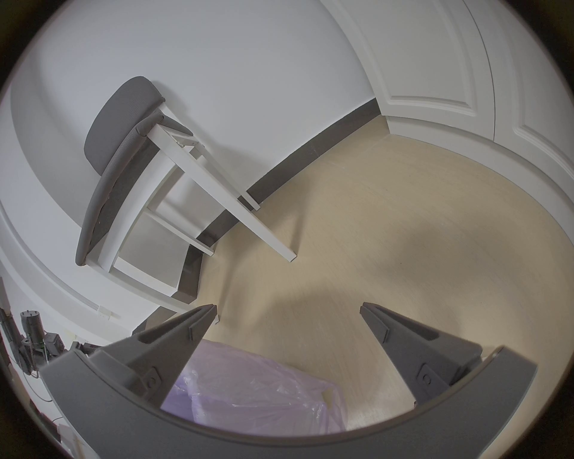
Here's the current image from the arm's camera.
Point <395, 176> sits 37.5 cm from the camera.
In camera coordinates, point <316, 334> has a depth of 27.0 cm.
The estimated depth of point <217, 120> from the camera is 48.4 cm.
